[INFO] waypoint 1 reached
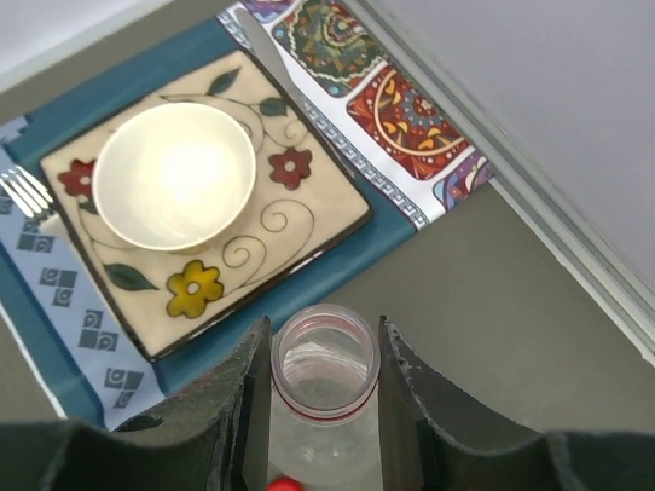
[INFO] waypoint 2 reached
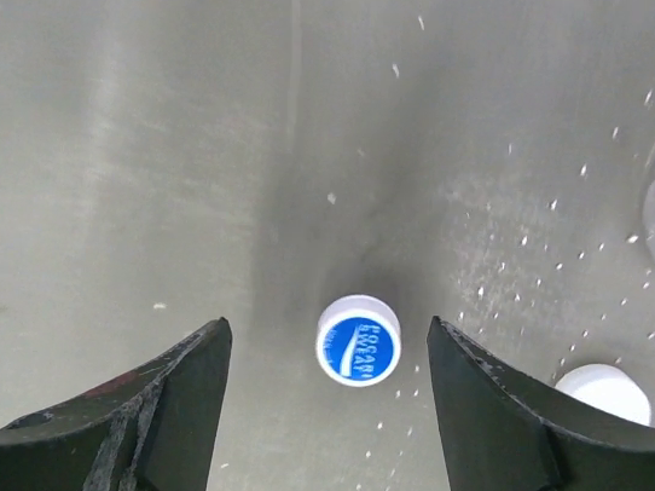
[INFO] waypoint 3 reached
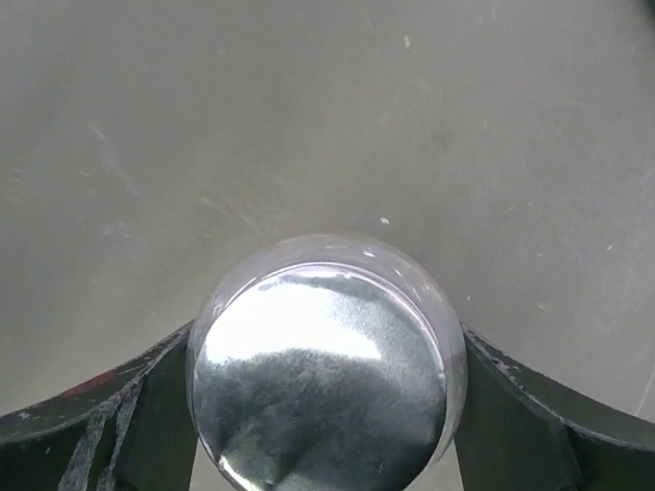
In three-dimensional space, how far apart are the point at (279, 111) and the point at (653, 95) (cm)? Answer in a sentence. The 3D distance between the point at (279, 111) and the point at (653, 95) comes to 21.1 cm.
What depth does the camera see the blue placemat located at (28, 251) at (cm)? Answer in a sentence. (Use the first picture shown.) Along the camera's viewing axis, the blue placemat located at (28, 251) is 40.4 cm out.
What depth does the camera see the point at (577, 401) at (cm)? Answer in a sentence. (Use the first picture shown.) The point at (577, 401) has a depth from the camera of 34.6 cm.
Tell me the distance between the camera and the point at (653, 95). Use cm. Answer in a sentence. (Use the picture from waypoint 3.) In camera coordinates, the point at (653, 95) has a depth of 25.9 cm.
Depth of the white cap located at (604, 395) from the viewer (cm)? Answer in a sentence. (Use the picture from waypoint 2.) The range from the camera to the white cap located at (604, 395) is 16.8 cm.
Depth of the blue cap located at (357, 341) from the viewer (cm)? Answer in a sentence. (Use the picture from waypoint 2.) The camera sees the blue cap located at (357, 341) at a depth of 16.3 cm.
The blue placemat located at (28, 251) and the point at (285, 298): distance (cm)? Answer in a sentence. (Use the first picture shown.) distance from the blue placemat located at (28, 251) to the point at (285, 298) is roughly 22.4 cm
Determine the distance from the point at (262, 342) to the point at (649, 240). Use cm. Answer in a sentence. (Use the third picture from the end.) distance from the point at (262, 342) to the point at (649, 240) is roughly 35.8 cm
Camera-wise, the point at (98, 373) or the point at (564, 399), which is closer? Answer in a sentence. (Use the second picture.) Of the point at (98, 373) and the point at (564, 399), nearest the camera position is the point at (564, 399).
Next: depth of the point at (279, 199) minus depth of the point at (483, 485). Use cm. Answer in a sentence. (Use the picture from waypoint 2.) Behind the point at (483, 485), at a greater camera distance, sits the point at (279, 199), by 8.0 cm.
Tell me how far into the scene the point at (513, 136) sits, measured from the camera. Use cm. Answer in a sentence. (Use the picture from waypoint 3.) In camera coordinates, the point at (513, 136) has a depth of 26.6 cm.
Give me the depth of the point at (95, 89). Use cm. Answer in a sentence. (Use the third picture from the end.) From the lens, the point at (95, 89) is about 45.8 cm away.
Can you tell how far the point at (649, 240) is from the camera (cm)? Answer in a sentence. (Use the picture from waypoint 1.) Measured from the camera, the point at (649, 240) is 36.1 cm away.
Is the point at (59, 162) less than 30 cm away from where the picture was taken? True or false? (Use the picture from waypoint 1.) False
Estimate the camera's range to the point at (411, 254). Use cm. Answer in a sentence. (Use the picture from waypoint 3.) The range from the camera to the point at (411, 254) is 26.6 cm.
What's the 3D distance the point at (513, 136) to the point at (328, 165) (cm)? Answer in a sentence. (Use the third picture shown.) The straight-line distance between the point at (513, 136) and the point at (328, 165) is 10.6 cm.
